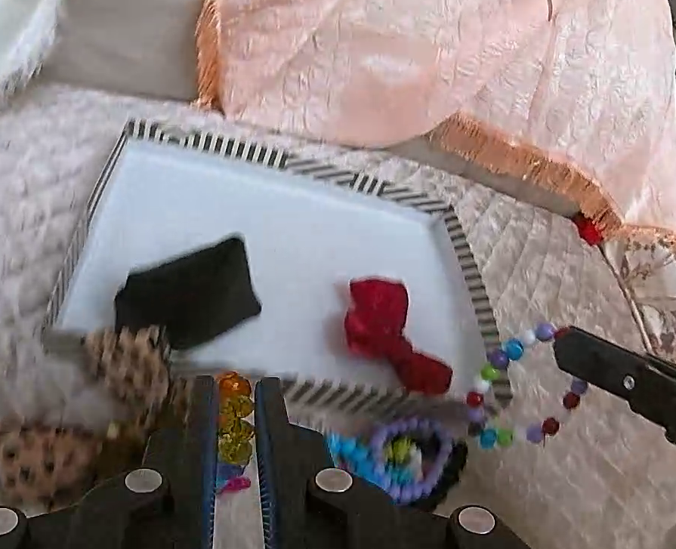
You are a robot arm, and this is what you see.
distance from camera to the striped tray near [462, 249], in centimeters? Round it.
44 cm
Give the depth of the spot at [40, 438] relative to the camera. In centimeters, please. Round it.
18 cm
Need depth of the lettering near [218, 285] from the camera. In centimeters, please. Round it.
The camera can't see the lettering from here.
